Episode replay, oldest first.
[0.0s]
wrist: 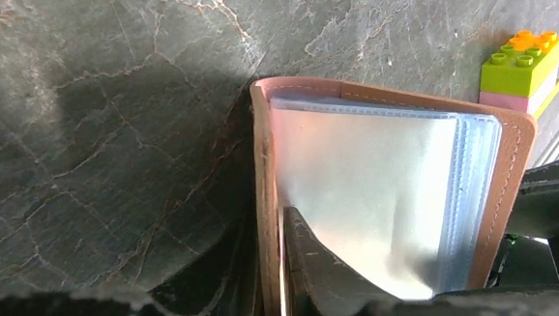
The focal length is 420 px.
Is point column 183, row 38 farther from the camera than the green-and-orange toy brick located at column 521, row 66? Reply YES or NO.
NO
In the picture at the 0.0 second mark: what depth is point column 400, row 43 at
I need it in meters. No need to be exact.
0.20 meters
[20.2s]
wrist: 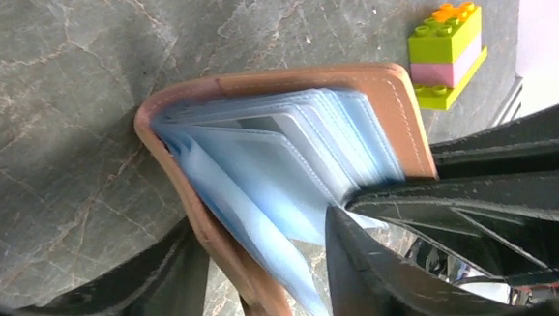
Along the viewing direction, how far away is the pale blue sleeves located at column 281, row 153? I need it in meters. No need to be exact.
0.13 meters
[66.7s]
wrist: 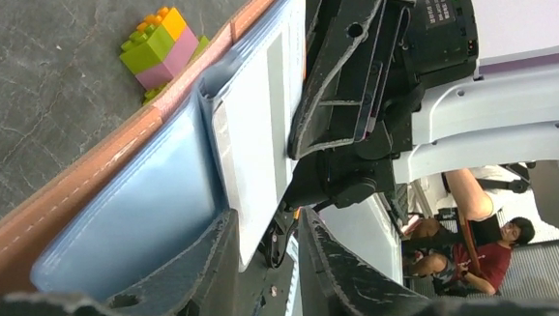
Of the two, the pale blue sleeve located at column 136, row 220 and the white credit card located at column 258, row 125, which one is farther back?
the white credit card
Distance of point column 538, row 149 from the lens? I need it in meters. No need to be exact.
0.40 meters
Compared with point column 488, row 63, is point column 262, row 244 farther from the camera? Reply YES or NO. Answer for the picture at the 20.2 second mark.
NO
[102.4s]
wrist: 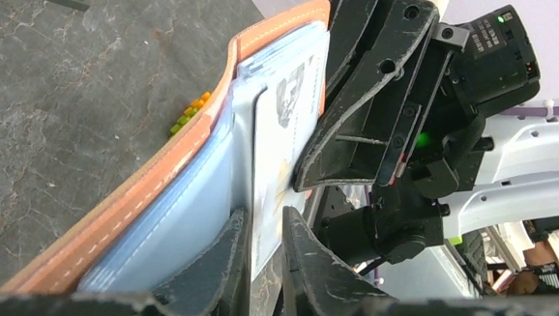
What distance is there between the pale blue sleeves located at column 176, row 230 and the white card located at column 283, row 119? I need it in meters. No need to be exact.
0.06 meters
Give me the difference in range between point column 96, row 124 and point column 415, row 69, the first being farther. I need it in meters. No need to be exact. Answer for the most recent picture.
0.10 meters
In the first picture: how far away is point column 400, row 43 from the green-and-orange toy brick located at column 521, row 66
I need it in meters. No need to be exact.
0.12 meters
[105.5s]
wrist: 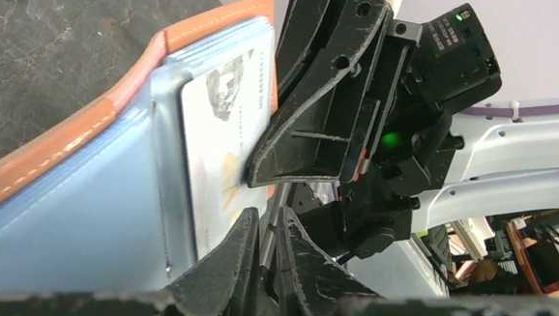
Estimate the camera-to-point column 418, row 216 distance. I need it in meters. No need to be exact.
0.42 meters
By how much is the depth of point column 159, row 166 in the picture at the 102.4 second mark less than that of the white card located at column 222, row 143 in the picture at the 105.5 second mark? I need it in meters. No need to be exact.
0.05 meters
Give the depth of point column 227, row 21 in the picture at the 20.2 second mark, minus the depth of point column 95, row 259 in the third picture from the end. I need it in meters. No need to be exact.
0.08 meters
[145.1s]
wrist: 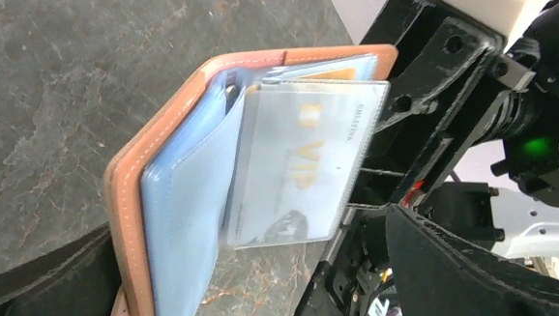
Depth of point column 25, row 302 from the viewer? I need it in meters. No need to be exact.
0.07 meters
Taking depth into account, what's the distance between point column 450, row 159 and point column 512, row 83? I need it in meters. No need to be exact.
0.05 meters
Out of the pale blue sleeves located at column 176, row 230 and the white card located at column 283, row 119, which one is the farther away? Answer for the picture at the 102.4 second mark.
the white card
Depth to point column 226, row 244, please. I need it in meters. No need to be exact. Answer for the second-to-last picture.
0.10 meters
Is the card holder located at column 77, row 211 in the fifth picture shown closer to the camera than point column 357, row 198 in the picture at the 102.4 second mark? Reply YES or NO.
YES
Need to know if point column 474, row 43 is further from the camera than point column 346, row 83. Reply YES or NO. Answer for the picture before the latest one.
YES
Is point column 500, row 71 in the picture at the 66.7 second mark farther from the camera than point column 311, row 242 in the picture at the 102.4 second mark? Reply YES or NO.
YES
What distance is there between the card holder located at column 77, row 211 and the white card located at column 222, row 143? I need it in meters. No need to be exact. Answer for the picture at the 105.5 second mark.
0.06 meters
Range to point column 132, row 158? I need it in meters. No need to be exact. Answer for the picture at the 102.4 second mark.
0.34 meters
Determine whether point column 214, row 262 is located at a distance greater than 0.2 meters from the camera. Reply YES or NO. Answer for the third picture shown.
NO
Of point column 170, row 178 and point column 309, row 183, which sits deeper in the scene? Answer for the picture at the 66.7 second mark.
point column 309, row 183
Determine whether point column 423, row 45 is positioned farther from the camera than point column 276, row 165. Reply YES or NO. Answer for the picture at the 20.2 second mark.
YES
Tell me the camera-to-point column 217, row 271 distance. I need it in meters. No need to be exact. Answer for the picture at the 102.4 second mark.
0.09 meters
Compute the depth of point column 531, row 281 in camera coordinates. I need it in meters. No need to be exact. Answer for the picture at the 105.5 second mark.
2.84 meters
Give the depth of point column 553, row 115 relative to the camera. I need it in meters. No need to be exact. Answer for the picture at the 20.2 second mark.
0.14 meters
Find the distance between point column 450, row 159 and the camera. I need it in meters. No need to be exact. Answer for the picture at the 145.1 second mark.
0.22 meters
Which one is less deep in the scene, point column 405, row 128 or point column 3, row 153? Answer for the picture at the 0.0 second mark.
point column 3, row 153
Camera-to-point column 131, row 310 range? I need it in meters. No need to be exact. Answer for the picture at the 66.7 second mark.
0.07 meters
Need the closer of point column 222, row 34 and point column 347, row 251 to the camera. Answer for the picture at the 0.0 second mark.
point column 222, row 34
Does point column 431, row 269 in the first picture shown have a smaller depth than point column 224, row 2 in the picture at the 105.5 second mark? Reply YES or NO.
YES
